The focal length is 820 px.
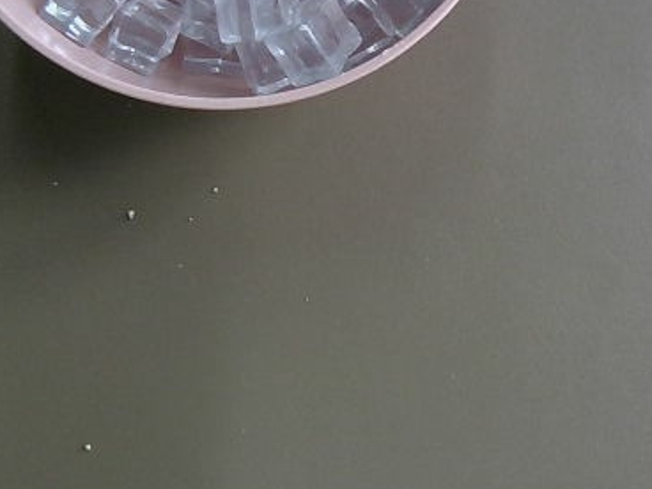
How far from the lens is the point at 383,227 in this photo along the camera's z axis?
1.154ft

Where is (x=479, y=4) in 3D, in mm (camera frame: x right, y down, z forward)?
(67, -105, 349)

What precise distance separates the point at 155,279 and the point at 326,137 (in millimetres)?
95

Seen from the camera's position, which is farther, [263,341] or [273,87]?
[263,341]

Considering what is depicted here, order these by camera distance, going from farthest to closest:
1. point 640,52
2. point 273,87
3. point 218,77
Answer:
1. point 640,52
2. point 218,77
3. point 273,87

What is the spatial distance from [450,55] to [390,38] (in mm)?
87

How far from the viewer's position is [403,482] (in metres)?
0.35

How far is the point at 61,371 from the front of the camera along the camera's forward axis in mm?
359

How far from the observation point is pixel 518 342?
1.146 ft

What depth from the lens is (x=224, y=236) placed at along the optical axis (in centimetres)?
35.5

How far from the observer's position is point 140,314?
357mm

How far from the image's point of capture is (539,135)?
1.142 feet

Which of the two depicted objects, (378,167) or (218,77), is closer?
(218,77)

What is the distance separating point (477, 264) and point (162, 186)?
139mm

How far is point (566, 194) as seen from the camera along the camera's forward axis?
0.35 meters

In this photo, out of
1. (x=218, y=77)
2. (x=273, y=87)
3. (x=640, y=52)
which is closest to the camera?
(x=273, y=87)

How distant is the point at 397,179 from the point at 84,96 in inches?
5.50

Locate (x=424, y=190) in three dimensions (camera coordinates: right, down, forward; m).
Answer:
(0.042, -0.023, 0.351)

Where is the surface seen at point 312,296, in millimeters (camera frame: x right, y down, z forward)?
(-5, 22, 353)

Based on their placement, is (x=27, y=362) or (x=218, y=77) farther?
(x=27, y=362)

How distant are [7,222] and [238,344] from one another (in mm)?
111

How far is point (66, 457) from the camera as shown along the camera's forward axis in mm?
359

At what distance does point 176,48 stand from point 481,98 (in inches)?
5.15
